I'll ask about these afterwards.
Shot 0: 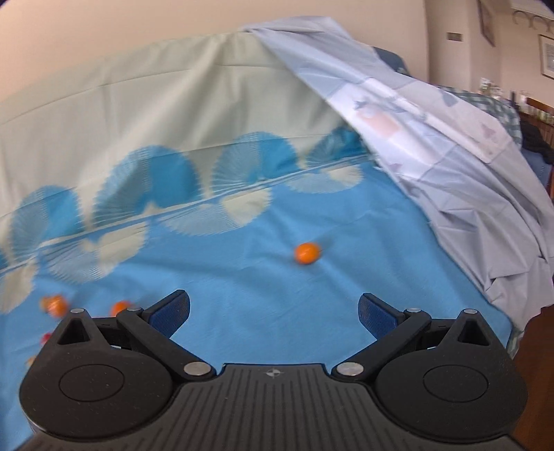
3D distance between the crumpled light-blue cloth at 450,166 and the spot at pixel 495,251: 10 inches
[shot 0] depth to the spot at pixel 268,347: 12 inches
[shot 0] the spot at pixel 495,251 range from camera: 12 inches
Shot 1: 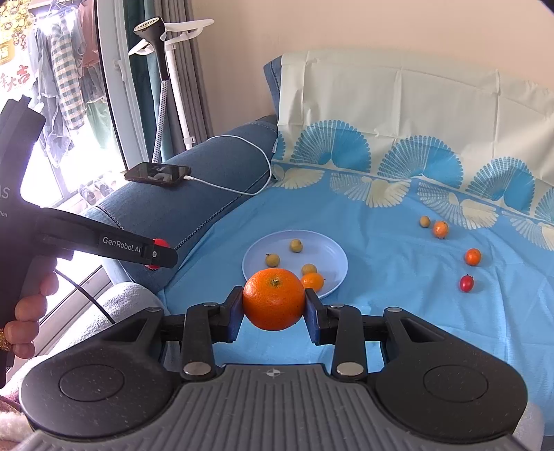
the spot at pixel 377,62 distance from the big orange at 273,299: 31 inches
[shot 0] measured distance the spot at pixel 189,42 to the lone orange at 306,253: 22 inches
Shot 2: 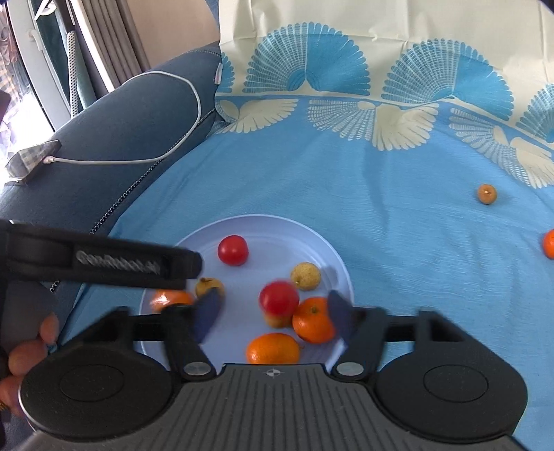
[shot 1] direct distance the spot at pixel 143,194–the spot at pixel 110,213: 3 inches
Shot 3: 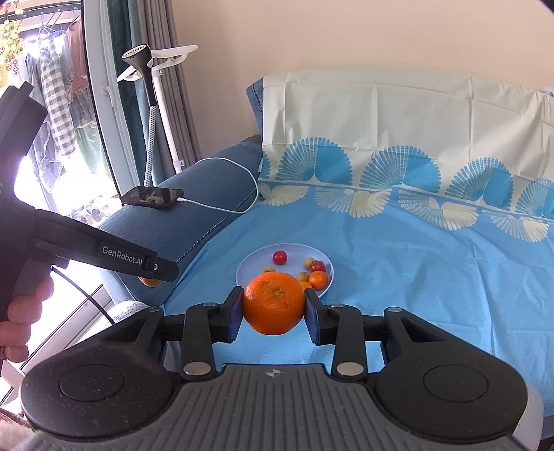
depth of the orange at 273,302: 5 inches
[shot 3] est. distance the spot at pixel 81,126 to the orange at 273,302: 91 inches
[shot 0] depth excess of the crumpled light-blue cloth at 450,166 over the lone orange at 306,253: 3 inches
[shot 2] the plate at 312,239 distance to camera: 10 inches
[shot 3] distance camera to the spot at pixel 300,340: 16 inches
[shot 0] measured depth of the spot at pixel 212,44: 20 inches
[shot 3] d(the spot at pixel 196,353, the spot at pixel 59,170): 70 inches
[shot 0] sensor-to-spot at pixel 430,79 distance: 46 inches
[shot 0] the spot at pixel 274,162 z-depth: 26 inches
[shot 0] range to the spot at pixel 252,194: 24 inches
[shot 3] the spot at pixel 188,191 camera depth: 24 inches
